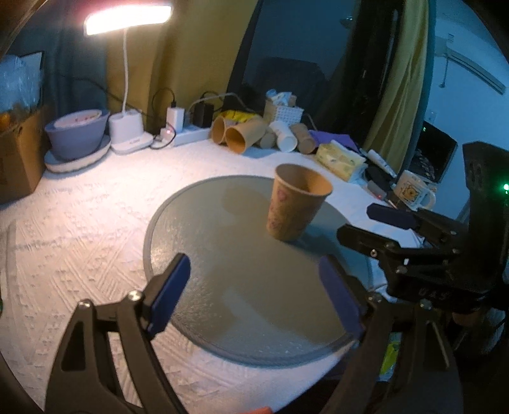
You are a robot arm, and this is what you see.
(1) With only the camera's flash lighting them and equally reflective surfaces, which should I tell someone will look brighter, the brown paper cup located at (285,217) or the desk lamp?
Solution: The brown paper cup
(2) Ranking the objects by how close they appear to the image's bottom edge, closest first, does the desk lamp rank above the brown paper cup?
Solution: No
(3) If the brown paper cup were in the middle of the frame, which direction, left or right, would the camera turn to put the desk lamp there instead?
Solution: Left
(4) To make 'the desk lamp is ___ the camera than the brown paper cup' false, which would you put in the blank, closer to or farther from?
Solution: Closer to
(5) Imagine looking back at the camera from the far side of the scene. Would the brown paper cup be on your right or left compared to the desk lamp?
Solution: Left
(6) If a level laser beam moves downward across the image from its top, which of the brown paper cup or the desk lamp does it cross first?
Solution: The desk lamp
